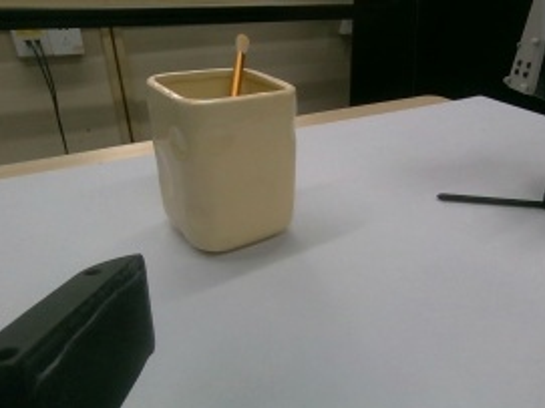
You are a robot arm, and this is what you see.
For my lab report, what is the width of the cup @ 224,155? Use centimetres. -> ~9.4 centimetres.
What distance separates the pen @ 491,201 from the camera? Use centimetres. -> ~39.8 centimetres.
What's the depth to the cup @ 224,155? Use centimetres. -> ~26.9 centimetres.
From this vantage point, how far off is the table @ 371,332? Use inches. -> ~9.9 inches.
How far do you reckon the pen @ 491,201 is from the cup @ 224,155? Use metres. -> ~0.255 metres.
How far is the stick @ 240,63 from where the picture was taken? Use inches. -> ~12.7 inches.
